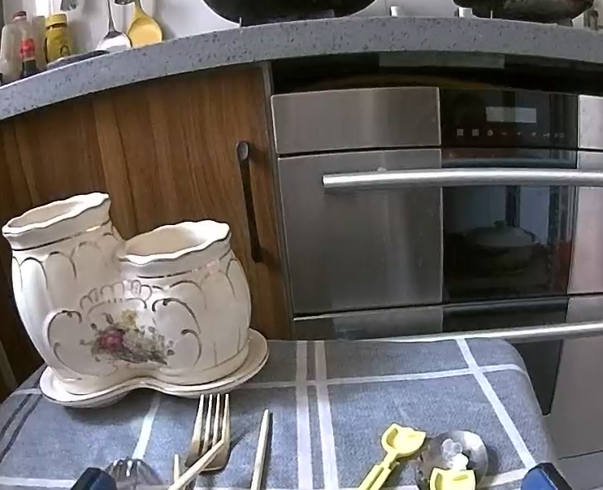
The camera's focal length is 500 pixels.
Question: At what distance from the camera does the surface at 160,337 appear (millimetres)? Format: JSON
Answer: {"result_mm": 321}

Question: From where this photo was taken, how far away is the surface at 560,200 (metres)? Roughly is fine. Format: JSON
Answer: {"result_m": 0.61}

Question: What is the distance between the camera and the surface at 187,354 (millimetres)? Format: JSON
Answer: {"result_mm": 326}

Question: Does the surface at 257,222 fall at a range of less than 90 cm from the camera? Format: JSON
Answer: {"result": true}

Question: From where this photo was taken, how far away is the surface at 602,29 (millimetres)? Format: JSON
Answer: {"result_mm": 893}

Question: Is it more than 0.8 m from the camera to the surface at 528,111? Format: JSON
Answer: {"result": false}

